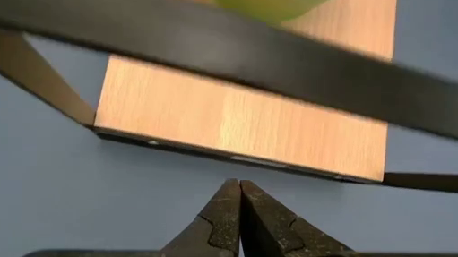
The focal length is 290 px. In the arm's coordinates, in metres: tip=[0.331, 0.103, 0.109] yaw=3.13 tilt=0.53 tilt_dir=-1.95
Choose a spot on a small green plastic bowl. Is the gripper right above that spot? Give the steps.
Small green plastic bowl: at (273, 1)
Going straight down, the gripper lands at: (191, 189)
Gap right in the image ≈ 0.036 m
Gap up in the image ≈ 0.111 m
Image right, in the arm's axes = (cos(yaw), sin(yaw)) = (cos(3.13), sin(3.13)) = (-1.000, 0.012)
Image up, in the arm's axes = (-sin(yaw), cos(yaw)) = (-0.012, -1.000)
Move = gap right × image right + gap up × image up = 0.036 × (-1.000, 0.012) + 0.111 × (-0.012, -1.000) = (-0.037, -0.111) m
Goal = tip + move = (0.331, 0.103) + (-0.037, -0.111) = (0.294, -0.008) m
Length of the move = √((-0.037)² + (-0.111)²) = 0.117 m
Lined up (within 0.02 m)? 0.117 ≥ 0.02, so no
